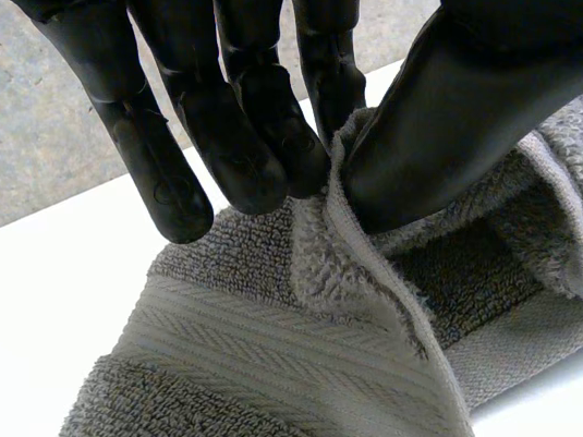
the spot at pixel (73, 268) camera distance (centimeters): 45.6
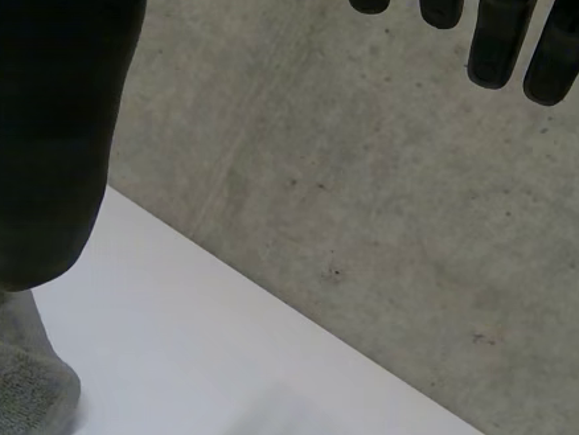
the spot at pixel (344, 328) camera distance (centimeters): 71.1
